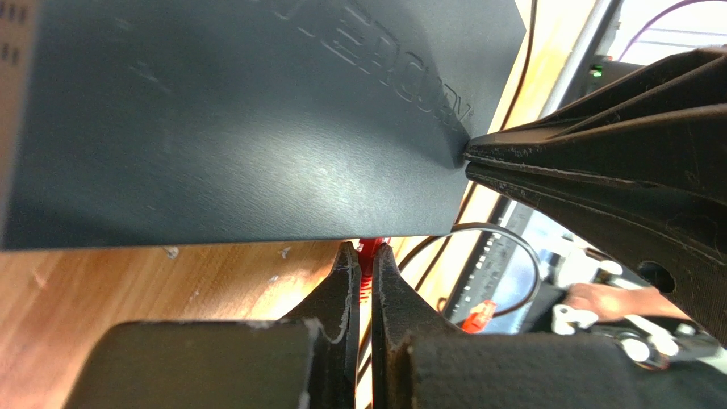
- the red plug at pixel (x=367, y=262) depth (from camera): 120 millimeters
- nearer item, the spot at pixel (x=409, y=35) vs the spot at pixel (x=184, y=143): the spot at pixel (x=184, y=143)
- proximity winner the spot at pixel (x=244, y=152) vs the spot at pixel (x=261, y=302): the spot at pixel (x=244, y=152)
- the spot at pixel (x=646, y=226) ↔ the red plug at pixel (x=367, y=262) distance: 79 millimeters
- the spot at pixel (x=9, y=301) z-depth: 69 millimeters
